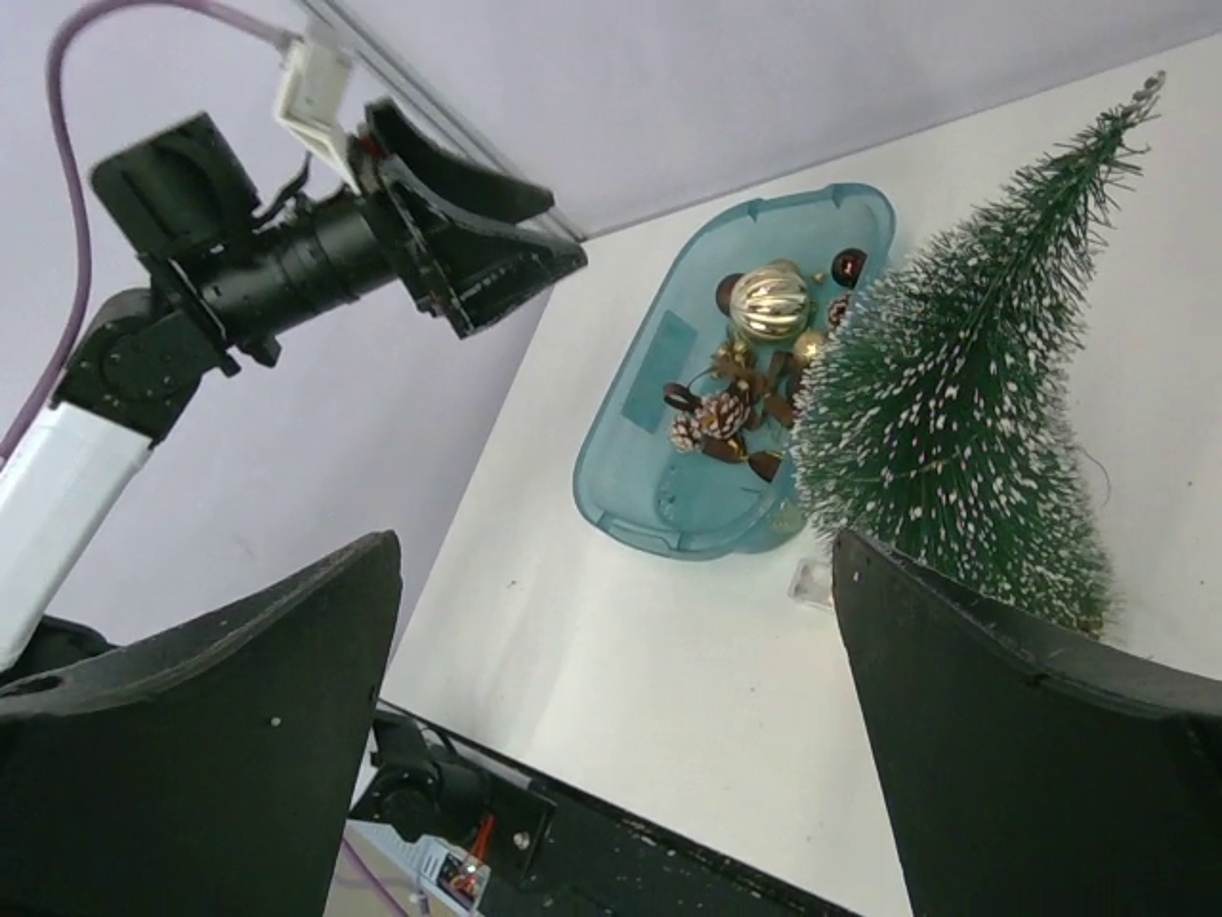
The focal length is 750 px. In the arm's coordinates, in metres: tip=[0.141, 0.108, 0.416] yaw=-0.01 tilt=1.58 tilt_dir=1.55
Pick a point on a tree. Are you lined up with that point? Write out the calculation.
Tree: pixel (936, 447)
Where the gripper would land if lowered straight down: (1118, 877)
Gap right in the image ~ 0.046 m, after correcting for the viewing angle (in raw pixels, the point is left of the landing spot)
Gap up in the image ~ 0.058 m
Image right, in the arm's axes = (cos(yaw), sin(yaw)) = (cos(-0.01), sin(-0.01)) = (1.000, -0.010)
Image up, in the arm's axes = (-sin(yaw), cos(yaw)) = (0.010, 1.000)
Move = gap right * image right + gap up * image up = 0.046 * (1.000, -0.010) + 0.058 * (0.010, 1.000) = (0.047, 0.058) m
Goal = tip + move = (0.141, 0.108) + (0.047, 0.058) = (0.188, 0.166) m
Length of the move = sqrt(0.047**2 + 0.058**2) = 0.075 m
Lined up (within 0.02 m)? 0.075 >= 0.02, so no
